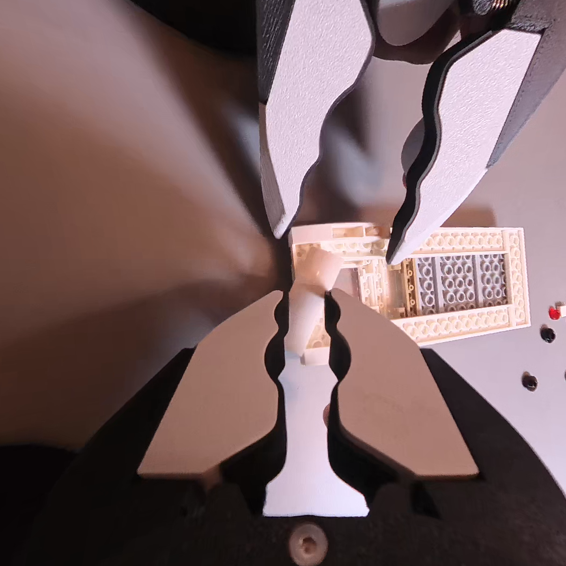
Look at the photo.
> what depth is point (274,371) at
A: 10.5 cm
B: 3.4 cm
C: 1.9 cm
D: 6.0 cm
A: 10.5 cm
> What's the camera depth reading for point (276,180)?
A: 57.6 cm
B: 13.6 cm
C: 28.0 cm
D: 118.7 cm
B: 13.6 cm
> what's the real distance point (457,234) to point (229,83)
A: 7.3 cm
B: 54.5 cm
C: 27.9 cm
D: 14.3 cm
D: 14.3 cm
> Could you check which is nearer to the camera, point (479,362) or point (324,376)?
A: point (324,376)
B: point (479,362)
A: point (324,376)
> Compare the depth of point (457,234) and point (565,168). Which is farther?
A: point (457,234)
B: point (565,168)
B: point (565,168)
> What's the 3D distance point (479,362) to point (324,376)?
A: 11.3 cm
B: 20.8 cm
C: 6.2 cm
A: 11.3 cm
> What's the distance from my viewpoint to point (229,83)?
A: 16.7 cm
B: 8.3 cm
A: 16.7 cm
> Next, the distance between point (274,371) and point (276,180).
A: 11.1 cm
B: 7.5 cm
B: 7.5 cm
